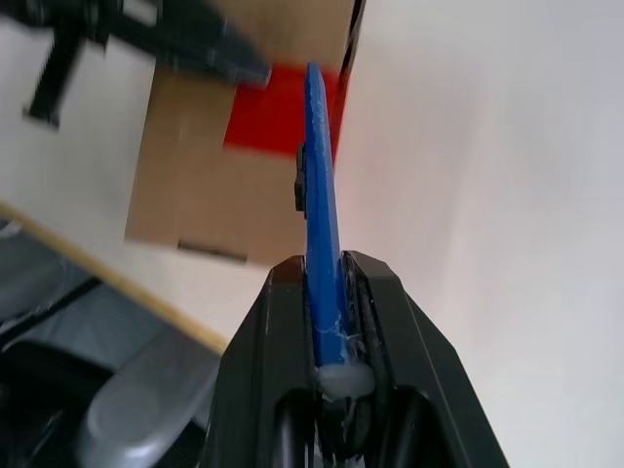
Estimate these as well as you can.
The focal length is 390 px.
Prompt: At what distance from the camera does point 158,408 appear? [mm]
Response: Maybe 402 millimeters.

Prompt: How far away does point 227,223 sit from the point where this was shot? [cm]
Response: Maybe 18.3 centimeters.

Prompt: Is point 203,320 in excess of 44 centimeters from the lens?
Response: No.

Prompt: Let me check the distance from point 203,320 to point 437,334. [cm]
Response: Estimated: 21.7 centimeters.

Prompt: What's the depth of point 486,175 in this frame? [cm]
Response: Roughly 24.3 centimeters from the viewpoint.

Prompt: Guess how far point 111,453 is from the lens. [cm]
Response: 37.2 centimeters, roughly.

